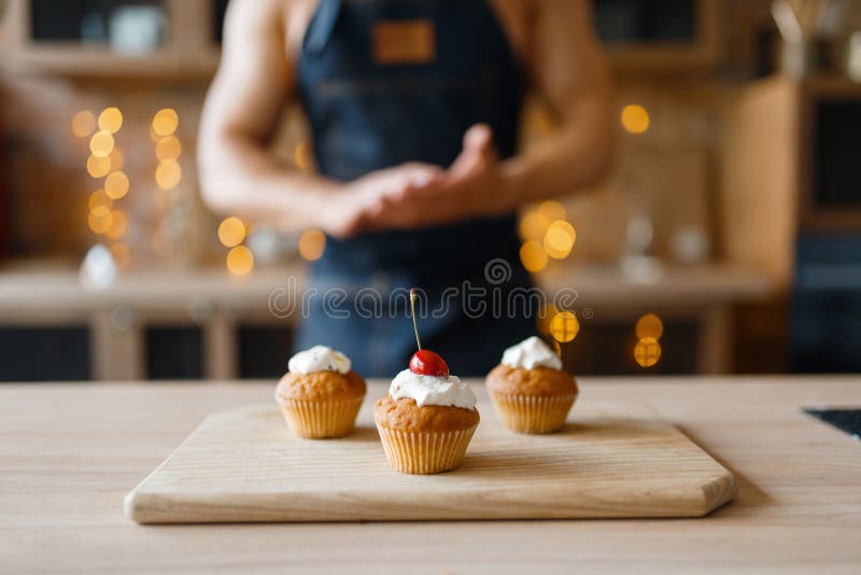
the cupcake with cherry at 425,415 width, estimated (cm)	6.5
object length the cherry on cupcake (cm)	5.8
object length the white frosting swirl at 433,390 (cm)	5.4
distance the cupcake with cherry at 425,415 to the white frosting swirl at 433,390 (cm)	2.3
